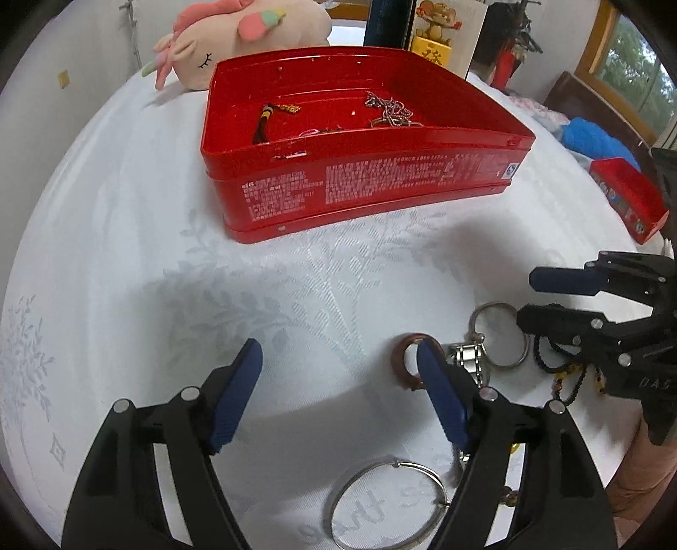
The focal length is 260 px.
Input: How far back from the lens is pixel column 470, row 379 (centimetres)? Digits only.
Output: 8.1
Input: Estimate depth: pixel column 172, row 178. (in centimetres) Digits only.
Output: 18.4
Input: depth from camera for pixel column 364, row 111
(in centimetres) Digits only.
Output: 25.0
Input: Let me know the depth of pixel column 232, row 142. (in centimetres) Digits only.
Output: 20.7
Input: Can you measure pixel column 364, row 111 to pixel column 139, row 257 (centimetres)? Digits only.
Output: 26.4
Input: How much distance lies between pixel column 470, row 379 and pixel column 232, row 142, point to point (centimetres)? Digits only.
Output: 25.6
